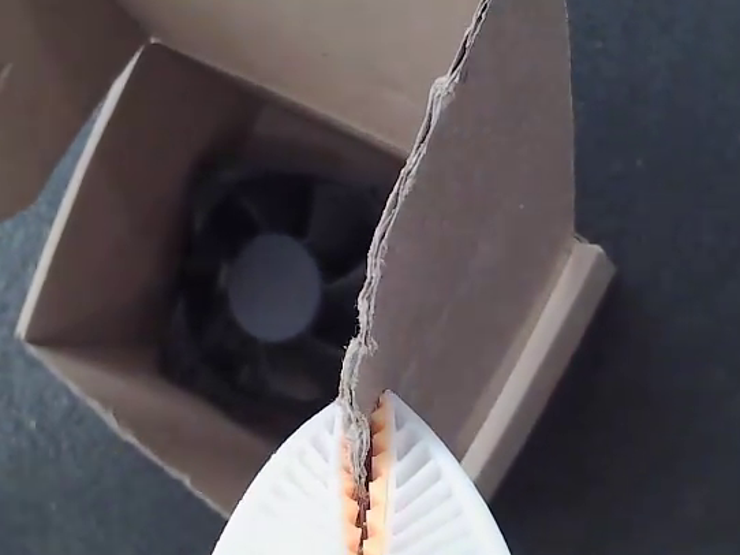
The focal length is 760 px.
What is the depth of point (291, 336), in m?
0.284
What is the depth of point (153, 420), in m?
0.260
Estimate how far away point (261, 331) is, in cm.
28.8
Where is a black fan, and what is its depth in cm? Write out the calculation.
Pixel: (271, 287)
Edge pixels: (244, 415), (294, 173)
Apparent span = √((294 - 244)² + (415 - 173)²) = 247 px
Physical span ≈ 9.9 cm
Distance from the camera = focal length × physical span / apparent span = 760 × 9.9 / 247 = 30.5 cm
